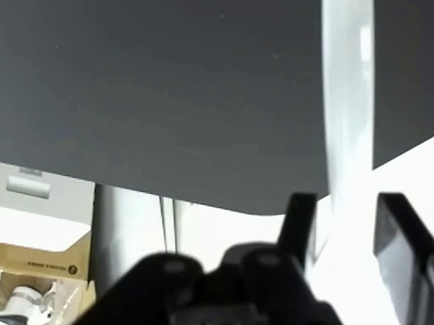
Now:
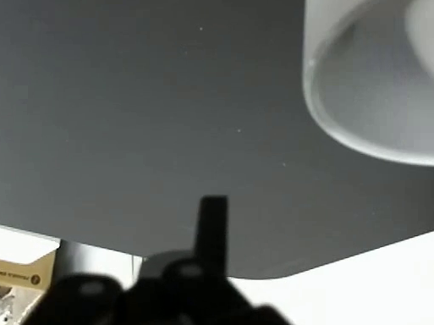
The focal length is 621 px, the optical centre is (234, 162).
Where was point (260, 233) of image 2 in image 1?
[269, 150]
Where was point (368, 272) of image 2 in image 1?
hidden
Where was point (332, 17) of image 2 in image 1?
out of view
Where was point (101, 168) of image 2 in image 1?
[99, 78]
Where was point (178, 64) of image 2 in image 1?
out of view
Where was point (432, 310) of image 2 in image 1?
out of view
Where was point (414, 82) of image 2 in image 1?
out of view
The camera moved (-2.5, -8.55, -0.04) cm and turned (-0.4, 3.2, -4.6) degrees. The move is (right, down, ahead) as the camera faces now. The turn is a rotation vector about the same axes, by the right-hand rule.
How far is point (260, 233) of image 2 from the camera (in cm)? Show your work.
Same point in image 1: (269, 150)
Lens distortion: small
Corrected for the turn = (269, 150) rotated by (0.4, -3.2, 4.6) degrees = (235, 147)
Disparity in y = 147 - 233 = -86 px
Pixels from centre = 147 - 162 = -15 px
Depth = (focal length * move down - pixels from centre * move ahead) / disparity = (621 * (-8.55) - (-15) * (-0.04)) / (-86) = (-5309.55 - 0.6) / (-86) = -5310.15 / (-86) = 61.7 cm
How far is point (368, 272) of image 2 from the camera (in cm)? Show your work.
Same point in image 1: hidden, so can't triangulate
Depth ~ 117.3 cm
